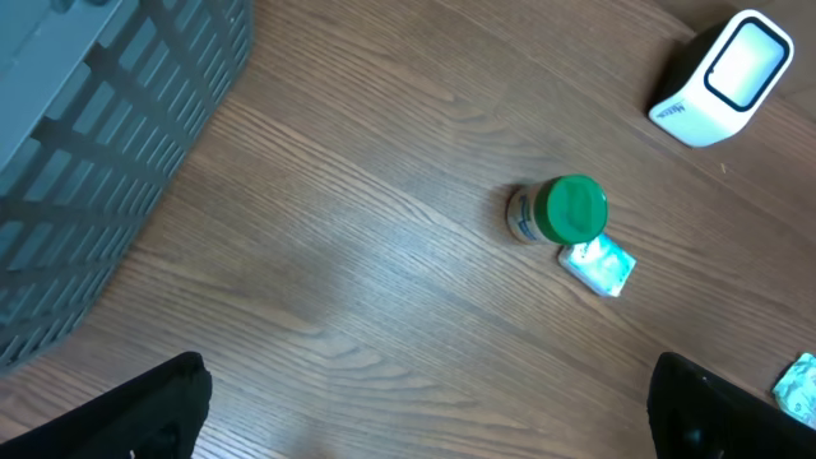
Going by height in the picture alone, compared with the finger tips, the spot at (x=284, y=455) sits lower.
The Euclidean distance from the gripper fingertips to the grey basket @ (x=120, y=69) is 0.195 m.
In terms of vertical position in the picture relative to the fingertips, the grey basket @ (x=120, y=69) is further up.
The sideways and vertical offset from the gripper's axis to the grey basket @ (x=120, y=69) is 0.133 m to the left and 0.056 m up.
